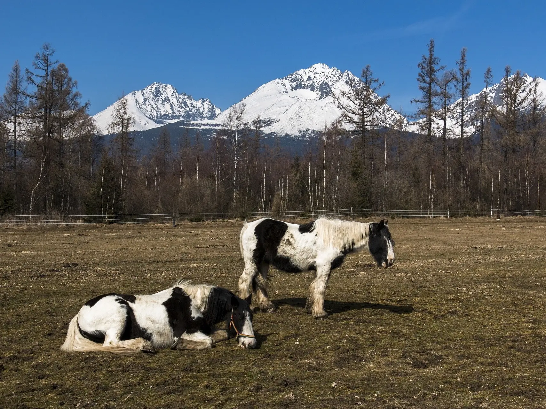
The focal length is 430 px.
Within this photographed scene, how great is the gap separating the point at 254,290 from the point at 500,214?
41.3 meters

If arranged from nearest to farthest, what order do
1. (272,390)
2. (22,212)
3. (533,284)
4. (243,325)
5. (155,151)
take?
1. (272,390)
2. (243,325)
3. (533,284)
4. (22,212)
5. (155,151)

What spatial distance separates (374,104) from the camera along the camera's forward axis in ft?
136

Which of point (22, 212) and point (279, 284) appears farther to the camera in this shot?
point (22, 212)

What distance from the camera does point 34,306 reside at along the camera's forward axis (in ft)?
27.4

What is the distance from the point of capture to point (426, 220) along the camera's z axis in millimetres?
37656

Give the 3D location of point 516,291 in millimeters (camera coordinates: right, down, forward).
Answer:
(5527, 1979, 9672)

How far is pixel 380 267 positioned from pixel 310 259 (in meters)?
6.51

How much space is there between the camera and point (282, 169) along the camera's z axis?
6525 centimetres

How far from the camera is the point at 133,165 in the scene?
54594mm

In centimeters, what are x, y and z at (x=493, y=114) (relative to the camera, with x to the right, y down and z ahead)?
(2359, -966, 4553)

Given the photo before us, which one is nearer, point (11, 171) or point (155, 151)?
point (11, 171)

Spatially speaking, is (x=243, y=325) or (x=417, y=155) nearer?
(x=243, y=325)

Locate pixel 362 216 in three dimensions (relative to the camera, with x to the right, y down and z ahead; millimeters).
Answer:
(8080, 1115, 38562)

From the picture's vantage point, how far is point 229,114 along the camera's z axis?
138 ft

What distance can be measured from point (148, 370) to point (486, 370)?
401 centimetres

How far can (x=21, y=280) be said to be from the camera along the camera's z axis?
11.2m

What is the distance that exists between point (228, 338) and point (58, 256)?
506 inches

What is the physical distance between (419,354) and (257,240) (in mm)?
3480

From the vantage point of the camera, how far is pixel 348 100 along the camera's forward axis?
43750 millimetres

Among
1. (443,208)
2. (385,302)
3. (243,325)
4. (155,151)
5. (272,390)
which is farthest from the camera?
(155,151)

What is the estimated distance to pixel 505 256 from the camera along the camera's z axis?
16000 millimetres

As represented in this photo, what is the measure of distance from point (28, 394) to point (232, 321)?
2579mm
